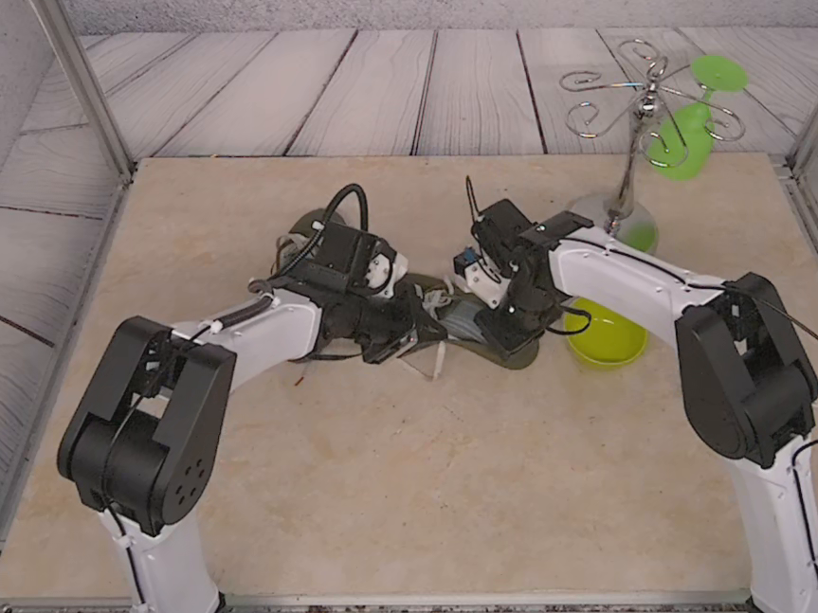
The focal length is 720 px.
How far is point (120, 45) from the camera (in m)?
1.094
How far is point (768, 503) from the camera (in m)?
0.594
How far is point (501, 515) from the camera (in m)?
0.857
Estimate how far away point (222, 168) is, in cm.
124.1
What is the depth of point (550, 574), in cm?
81.6
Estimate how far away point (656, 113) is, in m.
0.914
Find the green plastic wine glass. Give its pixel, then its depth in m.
(674, 153), 1.034 m
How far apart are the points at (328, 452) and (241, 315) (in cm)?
38.7
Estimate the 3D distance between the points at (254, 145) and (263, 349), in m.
0.707
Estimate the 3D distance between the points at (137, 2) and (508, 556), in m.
0.897
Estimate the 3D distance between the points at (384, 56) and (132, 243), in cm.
50.3
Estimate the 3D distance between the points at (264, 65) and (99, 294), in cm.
42.8
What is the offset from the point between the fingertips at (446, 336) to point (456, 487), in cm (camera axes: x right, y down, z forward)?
1.0, 17.8, -4.4
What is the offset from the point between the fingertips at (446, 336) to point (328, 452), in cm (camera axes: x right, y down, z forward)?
-15.1, 14.4, -1.5
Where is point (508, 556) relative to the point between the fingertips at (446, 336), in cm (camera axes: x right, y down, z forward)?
6.8, 23.8, -9.6
